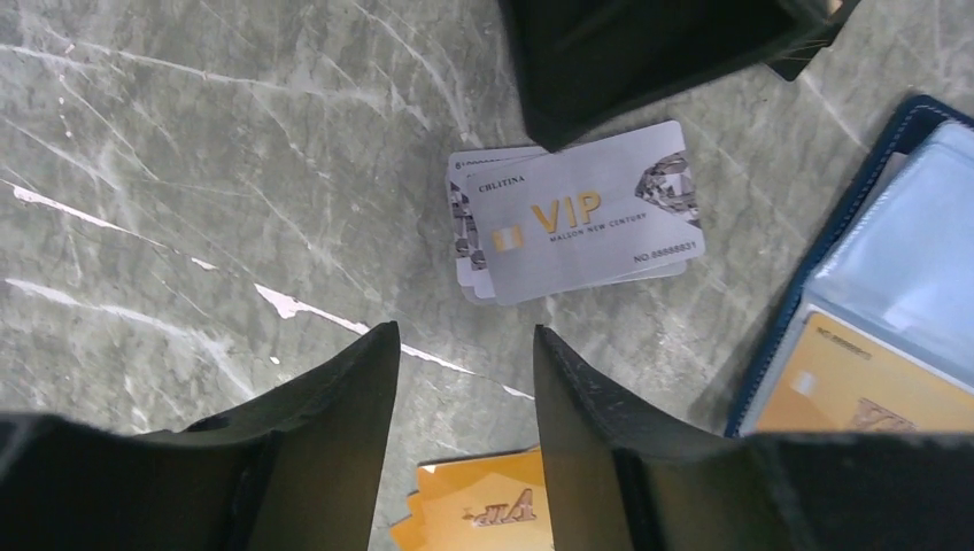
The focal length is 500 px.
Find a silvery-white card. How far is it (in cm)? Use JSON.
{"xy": [586, 212], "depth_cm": 19.7}
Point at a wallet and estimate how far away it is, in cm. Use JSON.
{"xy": [610, 54], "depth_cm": 11.3}
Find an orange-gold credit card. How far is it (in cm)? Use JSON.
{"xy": [853, 387], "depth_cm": 19.6}
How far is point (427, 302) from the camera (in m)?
0.21
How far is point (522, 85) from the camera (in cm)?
12.9
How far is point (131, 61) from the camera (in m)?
0.20
